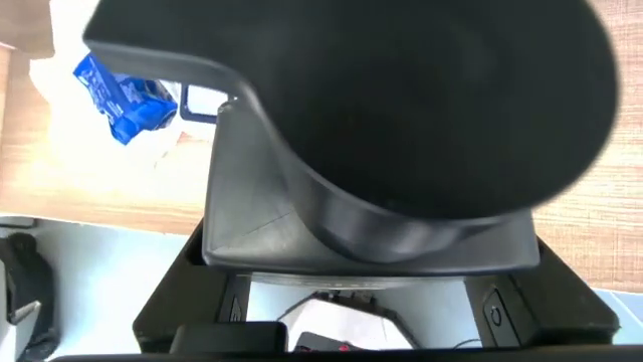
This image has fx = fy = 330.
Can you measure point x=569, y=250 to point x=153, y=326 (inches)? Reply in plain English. As the crow flies, point x=569, y=250 to point x=153, y=326 is 15.3 inches.
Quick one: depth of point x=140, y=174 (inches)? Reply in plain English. Relative to the camera, point x=140, y=174 sits at a depth of 20.5 inches.
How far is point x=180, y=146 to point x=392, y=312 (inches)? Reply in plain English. In the real scene, point x=180, y=146 and point x=392, y=312 are separated by 15.3 inches, point to point.
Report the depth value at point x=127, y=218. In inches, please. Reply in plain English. The distance between the lens and point x=127, y=218 is 20.8 inches.
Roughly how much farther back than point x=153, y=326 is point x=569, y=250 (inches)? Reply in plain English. Point x=569, y=250 is more remote from the camera than point x=153, y=326 by 10.2 inches.
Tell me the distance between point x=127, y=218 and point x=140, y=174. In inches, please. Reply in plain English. distance from point x=127, y=218 to point x=140, y=174 is roughly 3.0 inches
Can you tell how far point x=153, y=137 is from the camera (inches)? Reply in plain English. Point x=153, y=137 sits 18.1 inches from the camera.
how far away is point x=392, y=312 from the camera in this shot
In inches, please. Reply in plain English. The depth at point x=392, y=312 is 16.7 inches.
